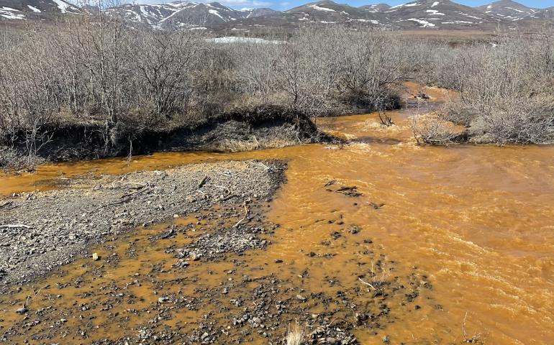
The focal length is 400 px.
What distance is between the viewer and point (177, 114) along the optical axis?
623 inches

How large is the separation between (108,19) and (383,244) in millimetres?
12348

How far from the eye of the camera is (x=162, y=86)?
1587 centimetres

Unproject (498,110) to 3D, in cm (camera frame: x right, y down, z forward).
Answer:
(834, -235, 1510)

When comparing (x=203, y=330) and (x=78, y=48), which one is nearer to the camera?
(x=203, y=330)

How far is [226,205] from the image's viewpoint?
9.14 m

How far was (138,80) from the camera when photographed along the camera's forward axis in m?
16.1

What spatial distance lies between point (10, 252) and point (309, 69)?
1377 centimetres

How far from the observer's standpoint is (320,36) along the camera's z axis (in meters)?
27.1

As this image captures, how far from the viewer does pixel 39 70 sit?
14070 millimetres

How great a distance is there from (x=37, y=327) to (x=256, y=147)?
10.7m

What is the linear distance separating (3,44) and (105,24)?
11.2m

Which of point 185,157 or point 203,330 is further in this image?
point 185,157

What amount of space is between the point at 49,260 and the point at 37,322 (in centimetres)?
171

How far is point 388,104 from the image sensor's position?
22.6 meters

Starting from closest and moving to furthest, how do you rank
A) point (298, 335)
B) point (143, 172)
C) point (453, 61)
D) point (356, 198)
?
point (298, 335) < point (356, 198) < point (143, 172) < point (453, 61)

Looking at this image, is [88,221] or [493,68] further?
[493,68]

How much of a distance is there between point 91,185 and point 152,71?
6944 millimetres

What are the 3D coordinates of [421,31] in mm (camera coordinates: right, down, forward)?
(27932, -27100, 77188)

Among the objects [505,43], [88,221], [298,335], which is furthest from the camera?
[505,43]

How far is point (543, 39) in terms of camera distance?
19609 millimetres

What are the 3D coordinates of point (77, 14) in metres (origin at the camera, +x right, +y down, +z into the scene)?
(-7.57, -5.99, 15.20)

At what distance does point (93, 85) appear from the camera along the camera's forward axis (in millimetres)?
14750
